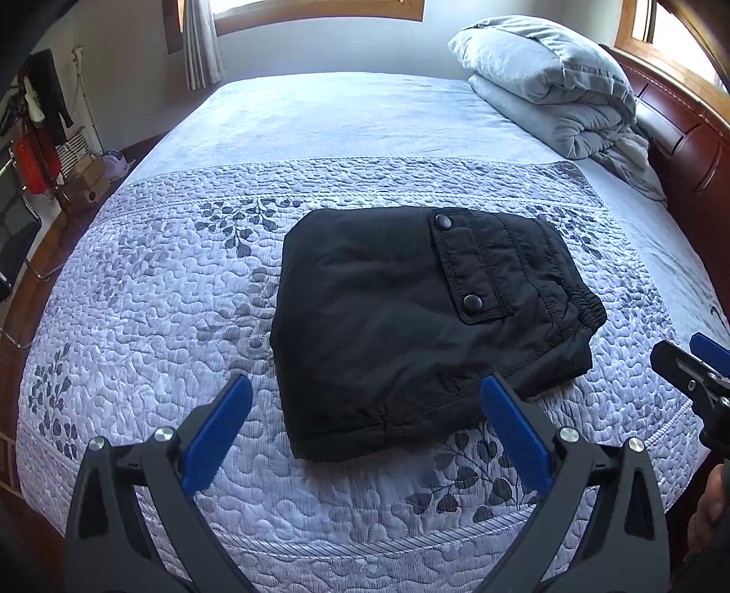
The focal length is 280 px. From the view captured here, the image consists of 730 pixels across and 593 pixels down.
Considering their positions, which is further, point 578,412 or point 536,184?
point 536,184

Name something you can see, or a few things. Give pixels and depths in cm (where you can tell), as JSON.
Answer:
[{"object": "dark wooden headboard", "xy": [684, 132]}, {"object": "black pants", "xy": [410, 319], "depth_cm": 22.6}, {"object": "quilted bedspread", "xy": [159, 319], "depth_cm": 29.6}, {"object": "folded grey duvet", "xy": [547, 86]}]

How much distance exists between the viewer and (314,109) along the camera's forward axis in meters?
0.734

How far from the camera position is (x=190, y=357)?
27.2 centimetres

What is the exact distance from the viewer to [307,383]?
197 mm

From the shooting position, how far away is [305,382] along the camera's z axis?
0.198 metres

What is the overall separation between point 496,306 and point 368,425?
15.5 centimetres

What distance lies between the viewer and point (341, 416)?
0.182m

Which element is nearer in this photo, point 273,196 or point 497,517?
point 497,517

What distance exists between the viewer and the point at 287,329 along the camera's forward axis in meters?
0.222

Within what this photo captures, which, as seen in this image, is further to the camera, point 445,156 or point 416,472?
point 445,156

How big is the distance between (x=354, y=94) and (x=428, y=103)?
0.272m

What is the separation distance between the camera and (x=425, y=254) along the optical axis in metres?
0.257

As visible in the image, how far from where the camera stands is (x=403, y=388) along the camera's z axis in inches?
7.48

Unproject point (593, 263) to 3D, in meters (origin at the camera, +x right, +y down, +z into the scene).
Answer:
(0.417, -0.068, 0.390)

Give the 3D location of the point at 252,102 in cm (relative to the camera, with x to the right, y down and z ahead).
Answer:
(-42.8, -73.8, 78.9)

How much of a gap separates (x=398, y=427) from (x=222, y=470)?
182 millimetres

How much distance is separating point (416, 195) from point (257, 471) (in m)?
0.473
